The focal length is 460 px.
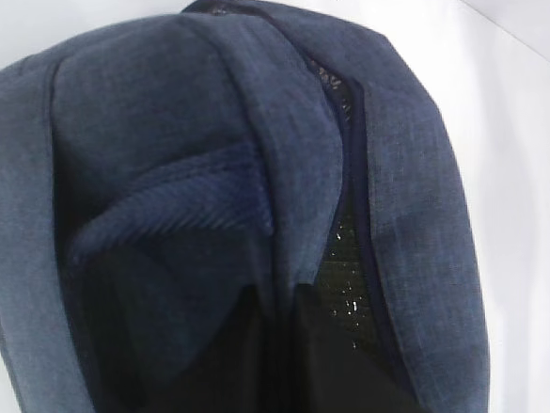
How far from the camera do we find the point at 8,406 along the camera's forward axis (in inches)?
9.42

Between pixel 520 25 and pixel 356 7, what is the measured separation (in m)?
0.276

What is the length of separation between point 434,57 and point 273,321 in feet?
1.515

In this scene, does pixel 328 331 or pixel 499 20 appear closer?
pixel 328 331

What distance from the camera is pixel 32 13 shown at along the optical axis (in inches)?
10.07

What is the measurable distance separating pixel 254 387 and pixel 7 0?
0.264 metres

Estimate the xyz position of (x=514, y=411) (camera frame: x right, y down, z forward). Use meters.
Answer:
(0.275, 0.235, 0.544)

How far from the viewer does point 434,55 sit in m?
0.490

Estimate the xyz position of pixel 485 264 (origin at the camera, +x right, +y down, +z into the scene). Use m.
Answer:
(0.234, 0.065, 0.523)

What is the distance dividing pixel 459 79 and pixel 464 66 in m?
0.021

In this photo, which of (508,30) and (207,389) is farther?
(508,30)

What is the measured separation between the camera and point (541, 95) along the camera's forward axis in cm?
63.8

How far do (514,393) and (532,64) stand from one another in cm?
42.1

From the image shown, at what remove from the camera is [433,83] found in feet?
1.595

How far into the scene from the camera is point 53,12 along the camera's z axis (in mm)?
262

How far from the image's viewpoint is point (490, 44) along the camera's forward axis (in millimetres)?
563

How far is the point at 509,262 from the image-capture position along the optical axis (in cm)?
55.5

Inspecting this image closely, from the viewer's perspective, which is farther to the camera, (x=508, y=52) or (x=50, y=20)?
(x=508, y=52)

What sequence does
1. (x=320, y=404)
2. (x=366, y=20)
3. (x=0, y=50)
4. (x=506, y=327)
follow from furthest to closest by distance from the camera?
1. (x=506, y=327)
2. (x=366, y=20)
3. (x=0, y=50)
4. (x=320, y=404)

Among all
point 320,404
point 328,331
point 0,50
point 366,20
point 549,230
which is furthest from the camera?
point 549,230

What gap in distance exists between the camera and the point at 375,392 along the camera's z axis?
0.239 feet

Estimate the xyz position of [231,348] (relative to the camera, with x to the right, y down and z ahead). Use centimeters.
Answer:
(-0.8, 2.6, 8.6)

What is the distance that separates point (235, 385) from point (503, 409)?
0.560m
